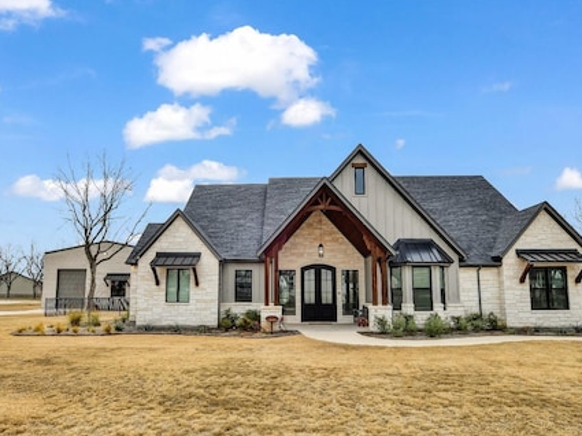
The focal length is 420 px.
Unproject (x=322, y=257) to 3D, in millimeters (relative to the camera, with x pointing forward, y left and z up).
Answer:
(20689, -1526, -1991)

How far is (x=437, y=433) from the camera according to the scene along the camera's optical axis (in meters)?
5.68

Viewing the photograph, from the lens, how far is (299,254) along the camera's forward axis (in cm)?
2074

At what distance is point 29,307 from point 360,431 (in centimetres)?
4426

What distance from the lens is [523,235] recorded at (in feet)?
62.2

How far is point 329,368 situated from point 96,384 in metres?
5.13

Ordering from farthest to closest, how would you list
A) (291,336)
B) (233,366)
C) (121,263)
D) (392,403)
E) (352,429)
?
(121,263) → (291,336) → (233,366) → (392,403) → (352,429)

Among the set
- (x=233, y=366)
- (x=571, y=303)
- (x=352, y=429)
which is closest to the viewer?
(x=352, y=429)

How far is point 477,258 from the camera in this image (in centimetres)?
1947

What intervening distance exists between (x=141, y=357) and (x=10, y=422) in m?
5.42

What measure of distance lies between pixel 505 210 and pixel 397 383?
16.8 meters

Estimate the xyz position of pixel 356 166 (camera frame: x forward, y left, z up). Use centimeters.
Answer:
(2007, -307, 237)

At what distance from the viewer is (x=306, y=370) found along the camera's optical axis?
9463mm

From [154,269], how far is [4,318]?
47.0 feet

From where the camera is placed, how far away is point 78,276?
126 feet

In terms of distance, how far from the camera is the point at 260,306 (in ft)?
63.1

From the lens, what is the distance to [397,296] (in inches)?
738

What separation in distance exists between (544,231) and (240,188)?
1563cm

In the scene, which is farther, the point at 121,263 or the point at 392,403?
the point at 121,263

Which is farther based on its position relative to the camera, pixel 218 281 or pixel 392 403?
pixel 218 281

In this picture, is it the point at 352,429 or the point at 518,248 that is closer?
the point at 352,429

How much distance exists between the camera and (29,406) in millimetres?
6546

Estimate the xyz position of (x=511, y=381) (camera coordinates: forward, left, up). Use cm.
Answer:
(864, -455, -341)
